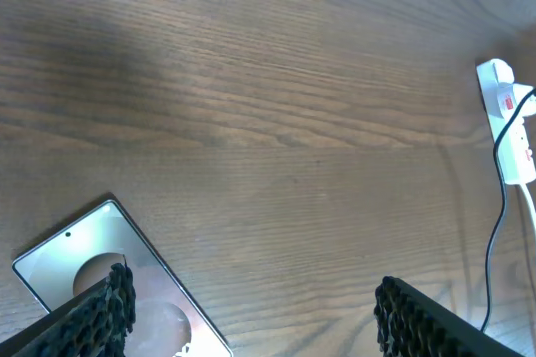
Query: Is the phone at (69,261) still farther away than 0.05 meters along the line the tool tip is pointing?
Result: Yes
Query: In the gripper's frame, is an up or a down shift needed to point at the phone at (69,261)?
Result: It's down in the gripper's frame.
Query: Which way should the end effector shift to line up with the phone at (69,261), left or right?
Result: Left, I think.
